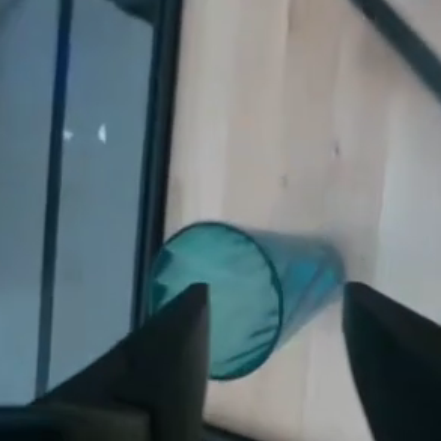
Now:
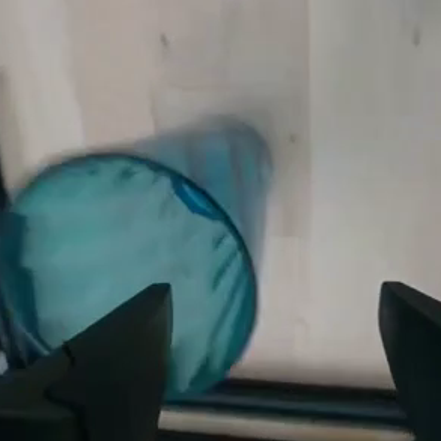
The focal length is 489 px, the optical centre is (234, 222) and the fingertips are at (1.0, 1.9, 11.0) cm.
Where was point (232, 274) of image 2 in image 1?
[267, 336]
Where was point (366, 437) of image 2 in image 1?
out of view
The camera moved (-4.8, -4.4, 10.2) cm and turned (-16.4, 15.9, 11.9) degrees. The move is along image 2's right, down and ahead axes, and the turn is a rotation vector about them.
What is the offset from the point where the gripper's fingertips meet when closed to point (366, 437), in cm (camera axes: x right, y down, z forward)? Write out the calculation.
Match in image 1: out of view, so can't triangulate
Depth by eye ≈ 32.2 cm
Right of the camera = (x − centre x) × depth ÷ focal length = (366 − 234) × 32.2 ÷ 489 = 8.7 cm
Down from the camera = (y − centre y) × depth ÷ focal length = (437 − 222) × 32.2 ÷ 489 = 14.2 cm
Offset = (right, down, depth) − fingertips = (8.7, 14.2, 32.2) − (1.0, 1.9, 11.0) = (7.7, 12.3, 21.2) cm
Between the fingers? no
